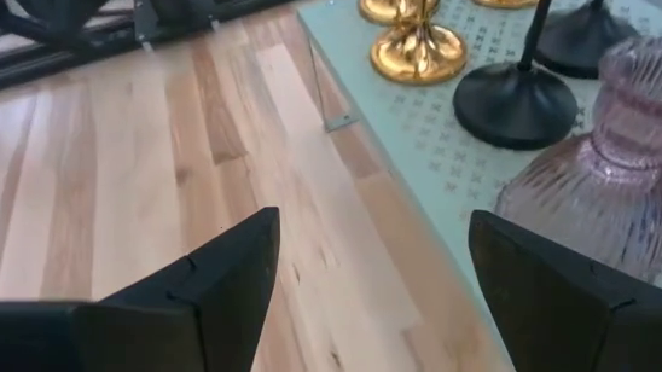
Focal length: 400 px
**Tell me the sideways distance I'd have to cover to line up with the pink holder at (610, 180).**
8.5 cm to the right.

**how far ahead of the gripper tips is the pink holder at (610, 180) along its axis**
3.1 cm.

